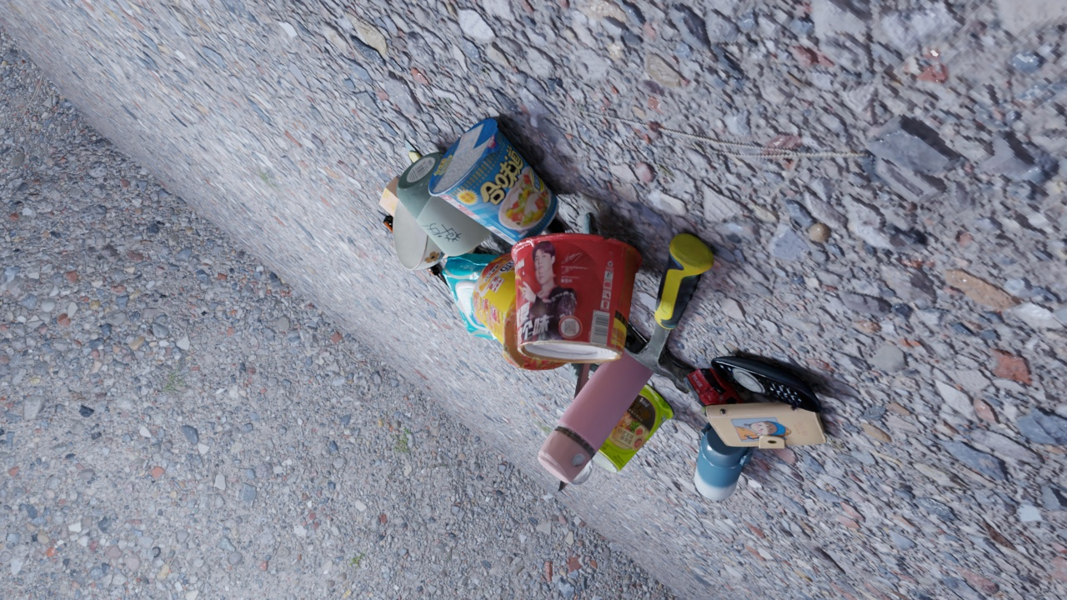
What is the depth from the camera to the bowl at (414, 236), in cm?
105.9
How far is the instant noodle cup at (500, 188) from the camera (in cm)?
78.6
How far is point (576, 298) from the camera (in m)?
0.735
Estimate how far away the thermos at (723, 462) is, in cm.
106.8
